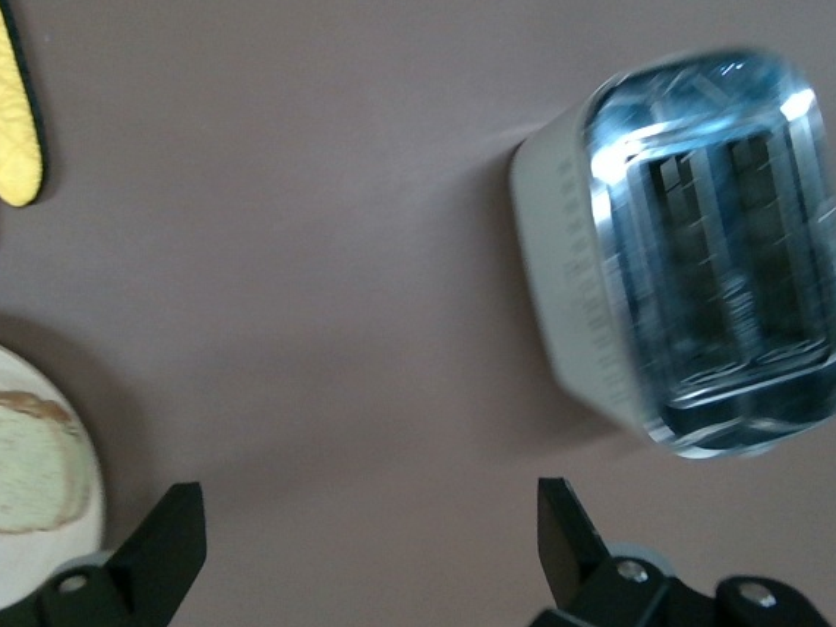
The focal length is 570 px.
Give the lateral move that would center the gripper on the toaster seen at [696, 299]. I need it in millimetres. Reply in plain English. The lateral move that lines the hand up with the toaster is 192 millimetres to the right.
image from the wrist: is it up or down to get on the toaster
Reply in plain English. Aiming the end effector at the toaster requires, in the camera image, a move up.
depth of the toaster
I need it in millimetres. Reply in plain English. Looking through the camera, the toaster is about 351 millimetres away.
